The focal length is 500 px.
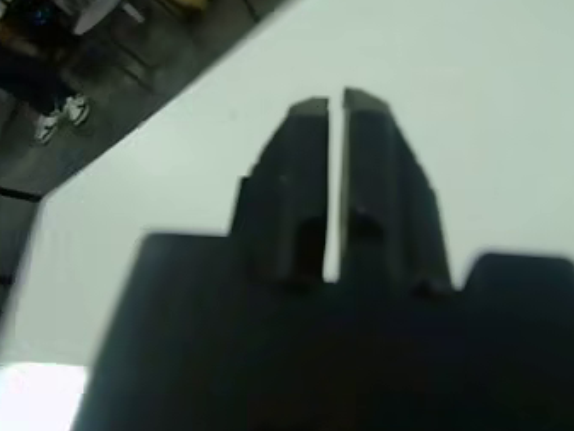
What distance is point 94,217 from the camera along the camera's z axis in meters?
0.59

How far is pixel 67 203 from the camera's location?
66.7 cm

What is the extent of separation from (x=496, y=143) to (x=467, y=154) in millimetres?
18

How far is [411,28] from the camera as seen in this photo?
15.48 inches

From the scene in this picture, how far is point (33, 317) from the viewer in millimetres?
564

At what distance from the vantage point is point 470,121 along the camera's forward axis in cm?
31.4

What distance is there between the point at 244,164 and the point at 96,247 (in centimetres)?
20.4

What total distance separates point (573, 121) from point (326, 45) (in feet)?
0.84

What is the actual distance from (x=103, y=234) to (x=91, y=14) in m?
1.98

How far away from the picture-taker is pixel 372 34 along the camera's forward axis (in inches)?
16.66

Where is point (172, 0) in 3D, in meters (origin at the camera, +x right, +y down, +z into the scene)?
(-0.573, -1.071, 2.449)

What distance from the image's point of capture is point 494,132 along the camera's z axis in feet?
0.98

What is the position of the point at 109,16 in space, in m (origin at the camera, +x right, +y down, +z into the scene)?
(-0.766, -0.861, 2.144)

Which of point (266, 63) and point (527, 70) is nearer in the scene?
point (527, 70)

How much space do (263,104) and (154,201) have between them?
15.1cm

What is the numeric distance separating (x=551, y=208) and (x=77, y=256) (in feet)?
1.59

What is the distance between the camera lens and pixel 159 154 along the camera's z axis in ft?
1.88

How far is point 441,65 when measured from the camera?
13.80 inches

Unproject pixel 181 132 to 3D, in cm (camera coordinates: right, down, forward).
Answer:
(-11.8, -9.3, 56.3)

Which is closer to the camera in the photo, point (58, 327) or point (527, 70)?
point (527, 70)
